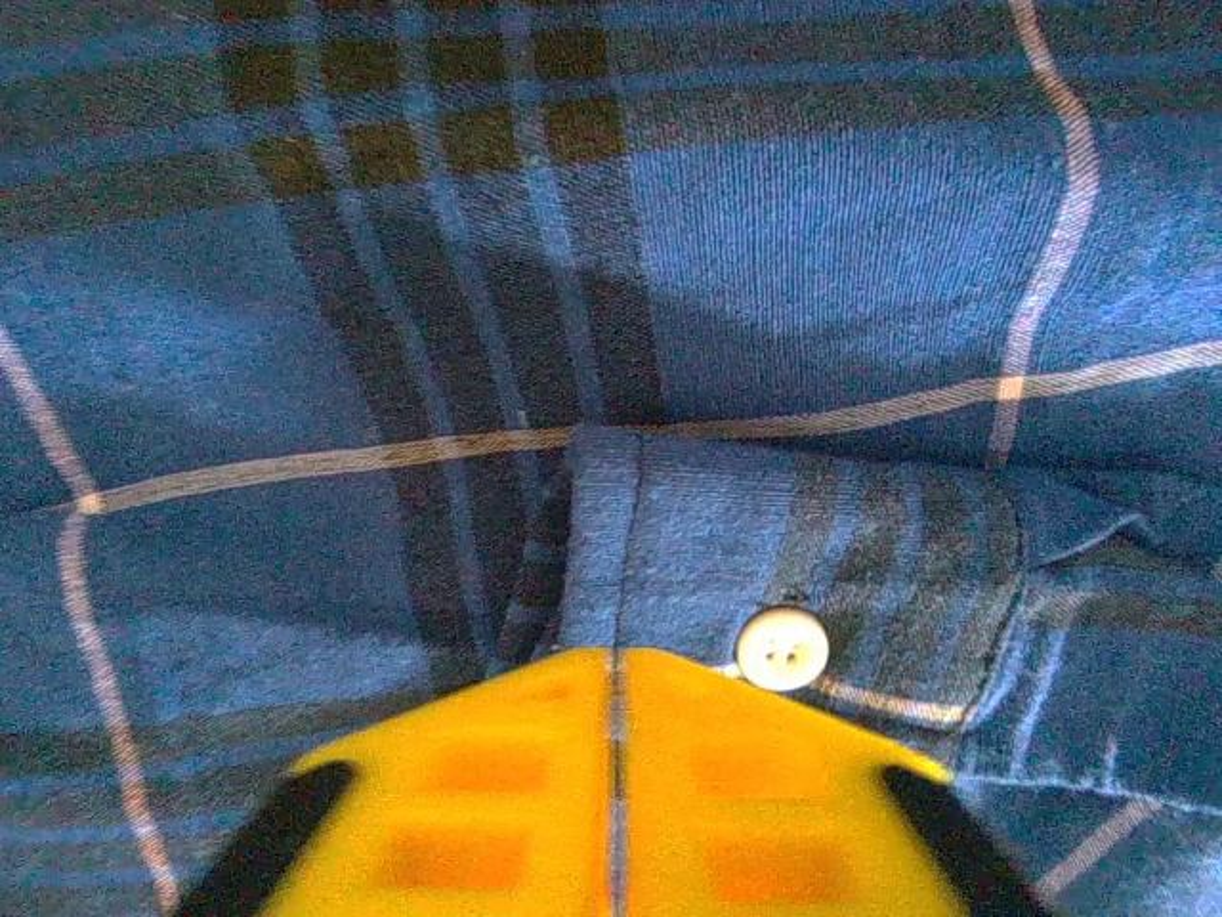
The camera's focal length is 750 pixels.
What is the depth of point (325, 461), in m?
0.103
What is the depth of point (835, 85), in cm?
7.7
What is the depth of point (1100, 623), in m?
0.099
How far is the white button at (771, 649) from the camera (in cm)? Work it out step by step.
Real size ≈ 1.2 cm
Endpoints: (736, 649), (827, 649)
Size in the image = 827 - 736 = 91 px
Distance from the camera = focal length · real size / size in the image = 750 · 1.2 / 91 = 9.9 cm
